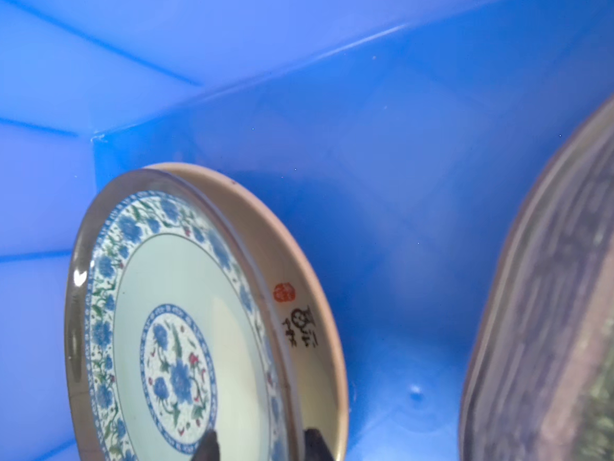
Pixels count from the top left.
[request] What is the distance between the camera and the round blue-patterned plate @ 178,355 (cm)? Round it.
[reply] 14 cm
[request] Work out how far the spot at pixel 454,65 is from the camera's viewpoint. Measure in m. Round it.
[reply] 0.11 m
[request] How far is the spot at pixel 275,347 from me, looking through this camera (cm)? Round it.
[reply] 8 cm
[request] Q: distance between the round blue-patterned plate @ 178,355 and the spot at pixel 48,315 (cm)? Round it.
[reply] 9 cm
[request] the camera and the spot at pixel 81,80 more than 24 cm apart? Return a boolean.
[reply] false
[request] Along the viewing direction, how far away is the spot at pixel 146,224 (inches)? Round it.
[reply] 5 in
